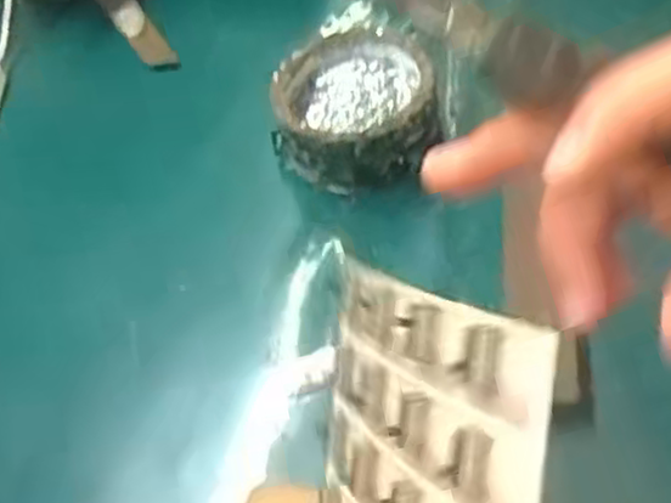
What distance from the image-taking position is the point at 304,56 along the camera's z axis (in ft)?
1.52

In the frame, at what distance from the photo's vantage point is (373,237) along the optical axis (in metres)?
0.44

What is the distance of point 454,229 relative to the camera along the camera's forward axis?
431 millimetres

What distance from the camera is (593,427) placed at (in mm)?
339

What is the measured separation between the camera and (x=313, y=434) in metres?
0.37

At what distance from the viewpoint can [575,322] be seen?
0.748 ft

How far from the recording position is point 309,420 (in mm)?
372

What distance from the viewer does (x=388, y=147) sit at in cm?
43.0
